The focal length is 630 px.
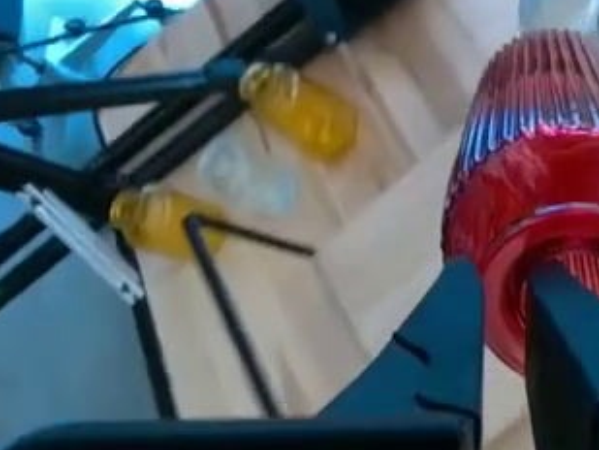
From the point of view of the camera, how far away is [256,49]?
2.234 ft

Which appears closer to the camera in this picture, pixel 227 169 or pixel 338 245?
pixel 338 245

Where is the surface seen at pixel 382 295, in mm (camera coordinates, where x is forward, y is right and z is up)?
(478, 64, -53)

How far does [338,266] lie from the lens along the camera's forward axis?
50.8 centimetres

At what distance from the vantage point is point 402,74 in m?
0.572

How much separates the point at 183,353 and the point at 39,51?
205.5 cm

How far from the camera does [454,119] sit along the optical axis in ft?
1.730

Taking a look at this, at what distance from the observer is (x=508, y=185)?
0.110 metres

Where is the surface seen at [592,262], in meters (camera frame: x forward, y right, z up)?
(0.102, 0.050, -0.007)

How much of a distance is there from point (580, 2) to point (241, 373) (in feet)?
1.402

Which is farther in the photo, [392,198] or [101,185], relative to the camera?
[101,185]

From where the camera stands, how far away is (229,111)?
677 millimetres

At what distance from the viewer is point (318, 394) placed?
1.786 ft

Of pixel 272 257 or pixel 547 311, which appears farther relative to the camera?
pixel 272 257

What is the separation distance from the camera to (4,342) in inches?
86.86

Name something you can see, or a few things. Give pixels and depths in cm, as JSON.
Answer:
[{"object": "ribbed red vase", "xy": [568, 179], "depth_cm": 10.6}]

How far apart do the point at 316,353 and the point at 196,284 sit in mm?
161

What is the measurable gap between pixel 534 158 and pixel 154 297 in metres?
0.612
